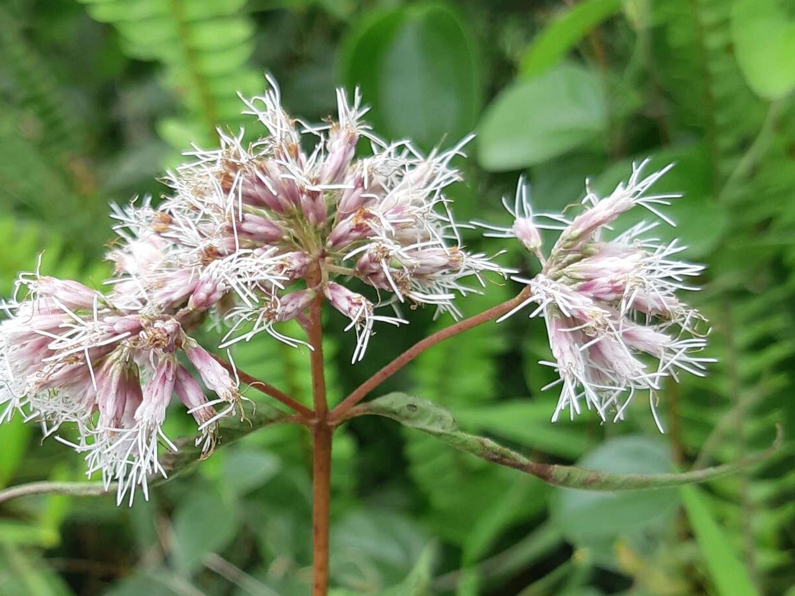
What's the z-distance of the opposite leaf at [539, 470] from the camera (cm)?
About 9.6 centimeters from the camera.
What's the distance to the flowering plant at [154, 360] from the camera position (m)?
Estimated at 0.107 meters.
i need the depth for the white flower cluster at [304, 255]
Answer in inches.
4.2 inches.
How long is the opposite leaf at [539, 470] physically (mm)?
About 38 millimeters, I think.
